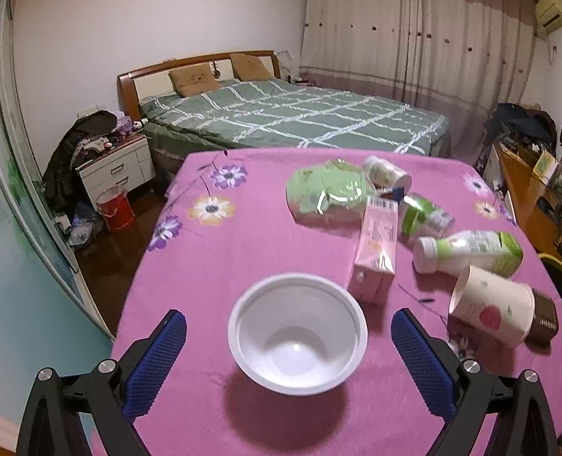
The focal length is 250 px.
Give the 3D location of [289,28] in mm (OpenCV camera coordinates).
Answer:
(101, -2710, 2610)

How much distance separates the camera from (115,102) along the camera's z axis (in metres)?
1.61

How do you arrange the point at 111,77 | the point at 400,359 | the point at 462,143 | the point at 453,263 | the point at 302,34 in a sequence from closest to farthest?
the point at 400,359 → the point at 453,263 → the point at 111,77 → the point at 462,143 → the point at 302,34

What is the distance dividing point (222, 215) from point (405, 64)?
3.17m

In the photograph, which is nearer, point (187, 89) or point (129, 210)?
point (129, 210)

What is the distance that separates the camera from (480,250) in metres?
0.22

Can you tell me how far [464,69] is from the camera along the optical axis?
1838mm

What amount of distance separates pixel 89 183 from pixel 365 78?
317.6cm

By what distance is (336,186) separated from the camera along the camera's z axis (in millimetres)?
352

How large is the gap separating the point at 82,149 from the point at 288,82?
2.74 metres

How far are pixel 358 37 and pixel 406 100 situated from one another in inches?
40.69

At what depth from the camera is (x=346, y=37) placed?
8.244 feet

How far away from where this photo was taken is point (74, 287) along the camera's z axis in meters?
1.02

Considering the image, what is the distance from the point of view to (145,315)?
223mm

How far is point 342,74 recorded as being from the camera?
2.85m

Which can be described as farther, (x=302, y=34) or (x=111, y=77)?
(x=302, y=34)

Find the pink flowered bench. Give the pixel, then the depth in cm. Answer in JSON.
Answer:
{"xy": [206, 301], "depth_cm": 23.9}

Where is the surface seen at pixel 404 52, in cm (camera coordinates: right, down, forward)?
(145.0, -213.2, 220.7)
